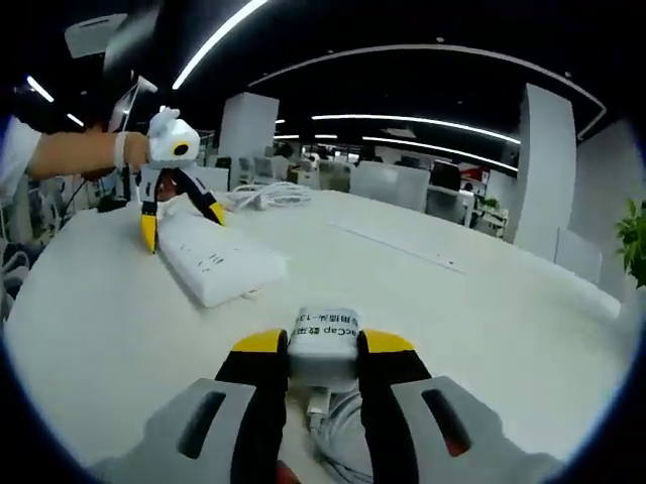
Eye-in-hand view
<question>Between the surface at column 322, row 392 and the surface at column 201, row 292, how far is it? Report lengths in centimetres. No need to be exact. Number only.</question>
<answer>11</answer>
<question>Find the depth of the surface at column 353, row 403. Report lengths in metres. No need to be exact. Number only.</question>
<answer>0.09</answer>
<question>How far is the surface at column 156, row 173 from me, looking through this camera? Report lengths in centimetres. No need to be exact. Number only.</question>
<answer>22</answer>
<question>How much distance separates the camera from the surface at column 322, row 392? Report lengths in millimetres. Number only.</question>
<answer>89</answer>
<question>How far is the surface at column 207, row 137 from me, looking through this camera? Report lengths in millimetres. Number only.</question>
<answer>4625</answer>
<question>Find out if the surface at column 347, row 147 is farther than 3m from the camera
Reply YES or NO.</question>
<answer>YES</answer>
